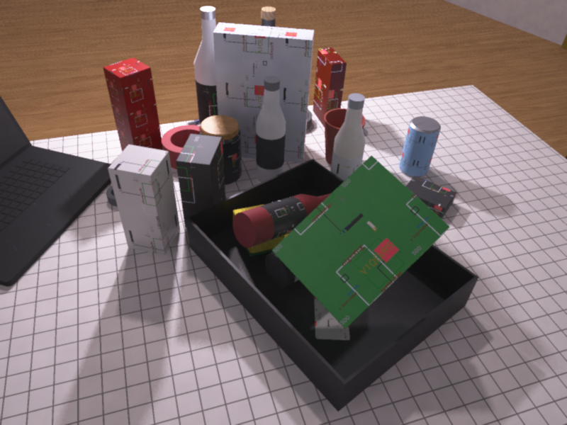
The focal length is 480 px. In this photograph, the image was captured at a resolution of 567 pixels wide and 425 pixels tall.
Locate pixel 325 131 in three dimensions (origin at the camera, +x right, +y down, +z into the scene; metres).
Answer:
(0.093, -0.179, 1.059)

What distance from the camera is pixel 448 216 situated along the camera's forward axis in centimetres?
98.9

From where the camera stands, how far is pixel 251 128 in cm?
106.1

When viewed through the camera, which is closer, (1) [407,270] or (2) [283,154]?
(1) [407,270]

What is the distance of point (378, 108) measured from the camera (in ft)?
4.29

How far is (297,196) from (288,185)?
136 mm

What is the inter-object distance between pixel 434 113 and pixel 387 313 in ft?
2.32

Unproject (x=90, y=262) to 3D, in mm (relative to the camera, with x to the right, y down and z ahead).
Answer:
(-345, 89, 859)

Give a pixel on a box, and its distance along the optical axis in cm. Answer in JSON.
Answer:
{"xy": [359, 241], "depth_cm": 69.4}

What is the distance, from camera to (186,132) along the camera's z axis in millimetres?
1114

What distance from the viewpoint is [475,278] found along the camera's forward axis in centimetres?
76.6

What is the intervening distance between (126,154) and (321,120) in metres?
0.58

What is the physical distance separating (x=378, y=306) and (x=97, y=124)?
223.1cm

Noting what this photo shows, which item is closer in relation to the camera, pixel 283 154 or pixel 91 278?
pixel 91 278

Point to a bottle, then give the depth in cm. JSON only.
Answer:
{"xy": [273, 219], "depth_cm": 78.8}

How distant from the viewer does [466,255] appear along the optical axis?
2.977ft

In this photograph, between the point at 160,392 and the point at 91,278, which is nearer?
the point at 160,392

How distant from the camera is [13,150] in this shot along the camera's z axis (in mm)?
1058

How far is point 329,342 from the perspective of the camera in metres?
0.75
